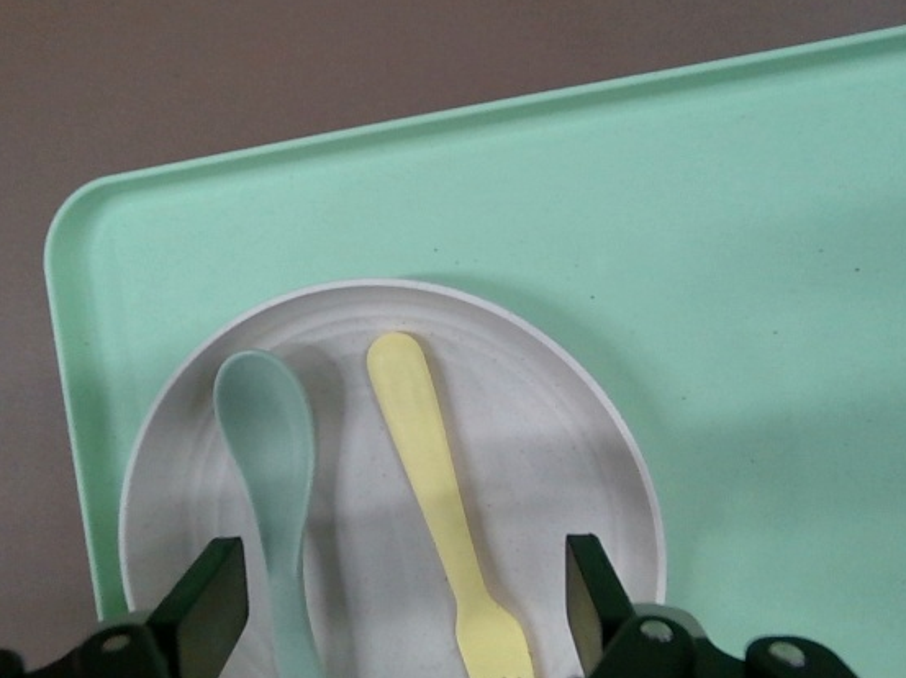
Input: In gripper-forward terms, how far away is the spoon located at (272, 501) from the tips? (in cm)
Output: Around 6.6 centimeters
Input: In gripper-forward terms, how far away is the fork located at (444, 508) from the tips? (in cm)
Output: Around 6.8 centimeters
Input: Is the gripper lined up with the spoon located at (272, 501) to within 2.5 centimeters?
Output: No
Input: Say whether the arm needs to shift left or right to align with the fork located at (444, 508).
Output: Right
